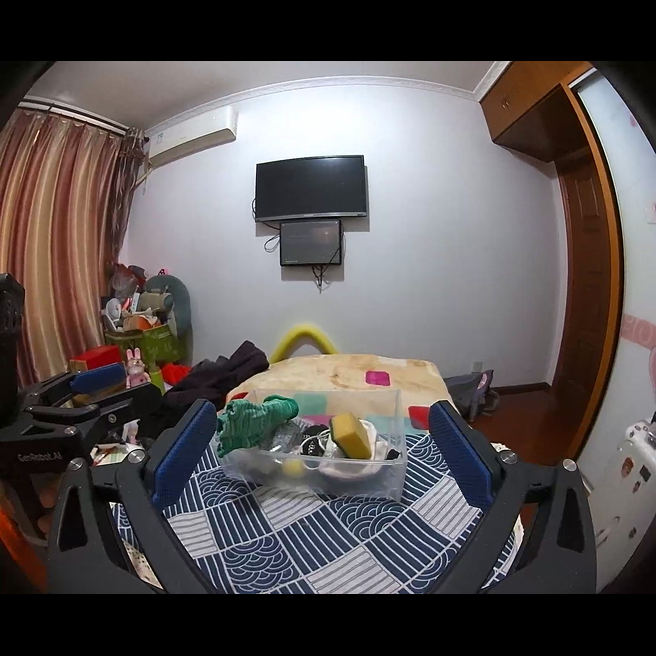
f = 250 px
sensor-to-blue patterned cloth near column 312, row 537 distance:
0.22 m
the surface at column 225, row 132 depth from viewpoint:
1.32 m
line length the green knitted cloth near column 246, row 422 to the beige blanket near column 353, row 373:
0.65 m
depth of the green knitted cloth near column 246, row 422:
0.27 m
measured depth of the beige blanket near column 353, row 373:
0.88 m
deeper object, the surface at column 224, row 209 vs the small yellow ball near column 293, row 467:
the surface at column 224, row 209
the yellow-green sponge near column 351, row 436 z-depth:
0.26 m
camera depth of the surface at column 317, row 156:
1.40 m
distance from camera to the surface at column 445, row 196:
1.37 m
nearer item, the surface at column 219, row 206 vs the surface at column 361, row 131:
the surface at column 361, row 131
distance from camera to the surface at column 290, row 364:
0.95 m
